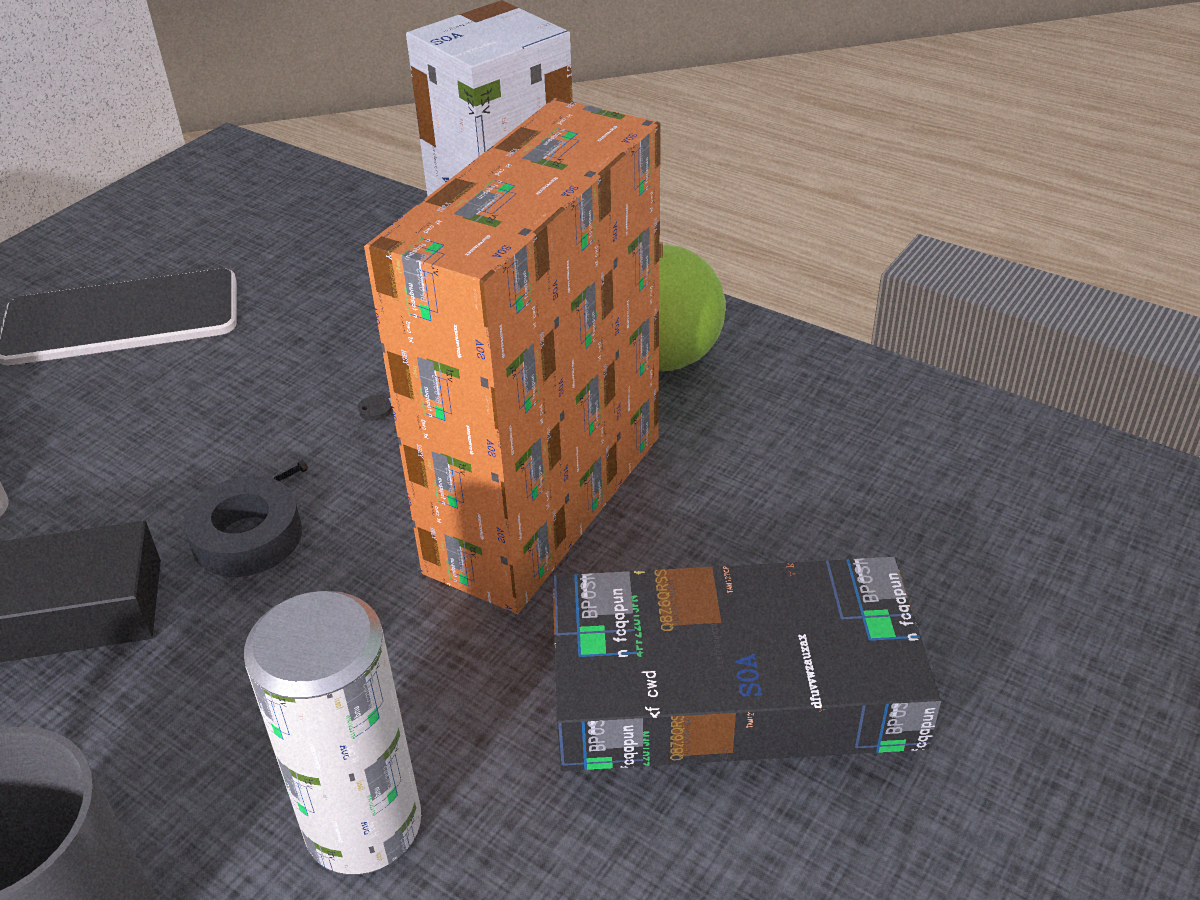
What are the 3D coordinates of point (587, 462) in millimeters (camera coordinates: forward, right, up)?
(677, -7, -7)

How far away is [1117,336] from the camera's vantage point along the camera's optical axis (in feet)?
5.654

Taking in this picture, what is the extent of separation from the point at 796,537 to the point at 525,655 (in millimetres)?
170

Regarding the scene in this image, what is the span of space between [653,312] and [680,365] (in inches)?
4.03

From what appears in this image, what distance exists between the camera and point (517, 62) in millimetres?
747

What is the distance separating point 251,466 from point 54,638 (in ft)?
0.525

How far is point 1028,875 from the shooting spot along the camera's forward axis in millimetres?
540

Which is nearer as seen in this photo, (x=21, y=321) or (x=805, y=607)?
(x=805, y=607)

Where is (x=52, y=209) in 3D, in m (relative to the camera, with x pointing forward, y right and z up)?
(1.083, -0.478, 0.210)

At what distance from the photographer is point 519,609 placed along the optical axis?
658 mm

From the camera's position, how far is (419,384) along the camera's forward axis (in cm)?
58.3

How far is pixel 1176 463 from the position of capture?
735 millimetres

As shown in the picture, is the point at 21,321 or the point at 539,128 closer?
the point at 539,128

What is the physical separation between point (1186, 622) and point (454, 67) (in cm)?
51.4

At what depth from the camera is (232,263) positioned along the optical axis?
92.6 centimetres

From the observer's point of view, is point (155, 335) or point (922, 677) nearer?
point (922, 677)

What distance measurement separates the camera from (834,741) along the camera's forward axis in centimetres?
58.0
